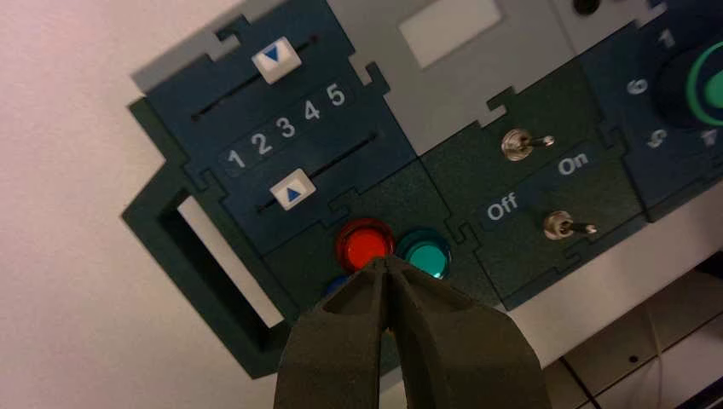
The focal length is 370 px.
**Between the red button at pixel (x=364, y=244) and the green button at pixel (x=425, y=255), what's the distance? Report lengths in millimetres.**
It's about 34 millimetres.

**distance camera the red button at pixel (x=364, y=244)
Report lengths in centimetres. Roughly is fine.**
Its depth is about 20 centimetres.

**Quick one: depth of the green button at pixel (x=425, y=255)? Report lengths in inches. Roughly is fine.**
It's about 8 inches away.

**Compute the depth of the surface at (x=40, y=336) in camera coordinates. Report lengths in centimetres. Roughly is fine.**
I'd say 28 centimetres.

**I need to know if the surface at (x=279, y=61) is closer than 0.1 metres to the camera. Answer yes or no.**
no

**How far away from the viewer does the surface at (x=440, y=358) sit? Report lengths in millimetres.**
I'd estimate 72 millimetres.

